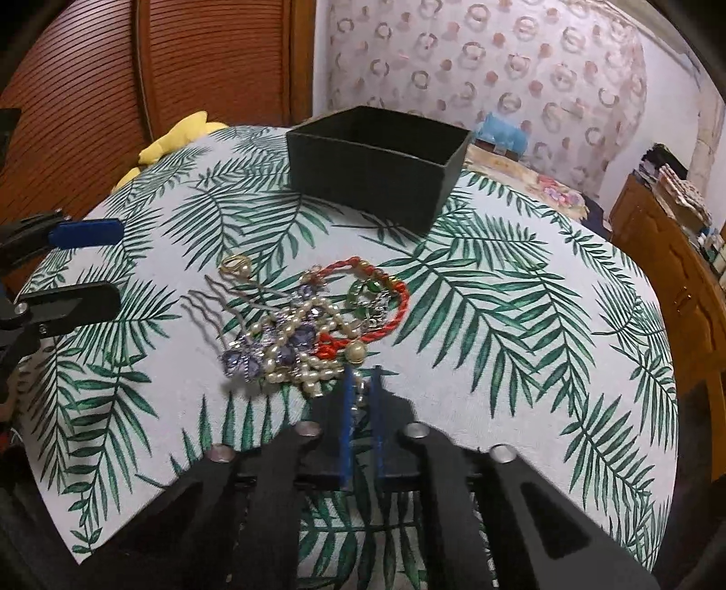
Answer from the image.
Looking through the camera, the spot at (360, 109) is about 25.2 cm away.
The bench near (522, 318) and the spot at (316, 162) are 18.6 cm apart.
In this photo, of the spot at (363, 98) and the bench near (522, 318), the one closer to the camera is the bench near (522, 318).
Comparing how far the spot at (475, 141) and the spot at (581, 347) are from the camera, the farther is the spot at (475, 141).
